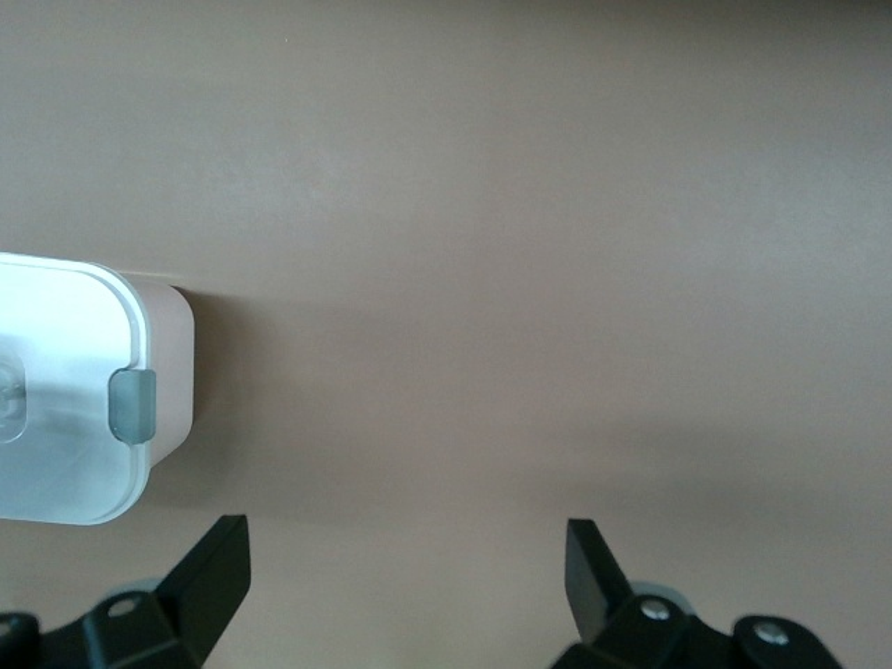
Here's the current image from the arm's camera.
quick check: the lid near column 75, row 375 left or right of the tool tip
left
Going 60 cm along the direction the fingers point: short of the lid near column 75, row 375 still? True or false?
false
